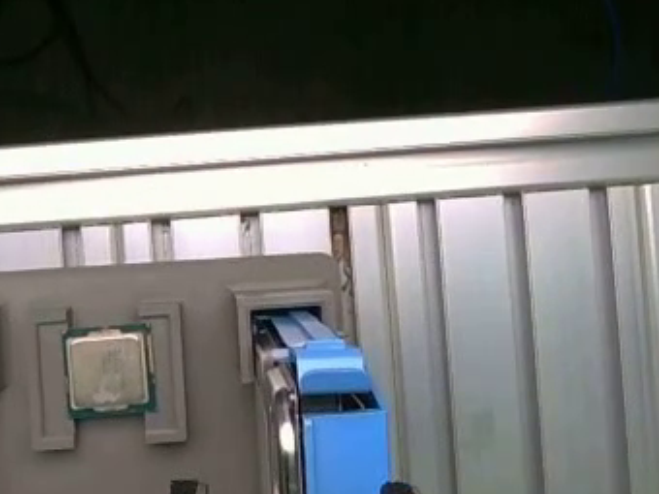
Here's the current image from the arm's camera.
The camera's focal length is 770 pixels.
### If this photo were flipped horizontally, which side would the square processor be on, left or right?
Right

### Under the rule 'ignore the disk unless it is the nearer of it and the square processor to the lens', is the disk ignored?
No

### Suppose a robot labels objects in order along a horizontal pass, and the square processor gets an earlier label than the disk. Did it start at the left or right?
Left

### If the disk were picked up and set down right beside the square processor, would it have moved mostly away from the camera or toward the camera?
Away from the camera

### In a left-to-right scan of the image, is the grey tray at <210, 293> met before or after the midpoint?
Before

